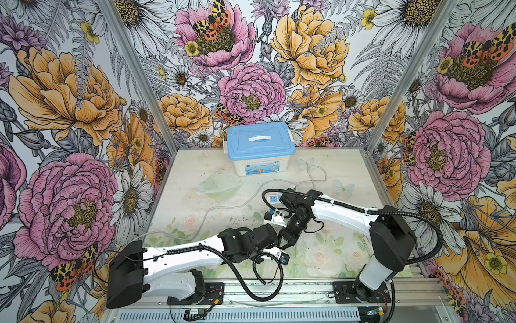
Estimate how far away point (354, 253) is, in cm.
84.9
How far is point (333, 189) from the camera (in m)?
1.05
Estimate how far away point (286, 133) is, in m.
1.07
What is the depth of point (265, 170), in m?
1.08
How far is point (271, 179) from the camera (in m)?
1.09
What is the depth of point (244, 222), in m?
0.94
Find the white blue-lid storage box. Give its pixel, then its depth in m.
(254, 148), 0.999 m
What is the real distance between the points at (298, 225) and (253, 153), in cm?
42.0
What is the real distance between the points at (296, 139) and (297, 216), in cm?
63.6
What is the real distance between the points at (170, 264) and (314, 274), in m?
0.57
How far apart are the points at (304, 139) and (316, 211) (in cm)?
71.0
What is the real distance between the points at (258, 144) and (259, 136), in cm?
5.5
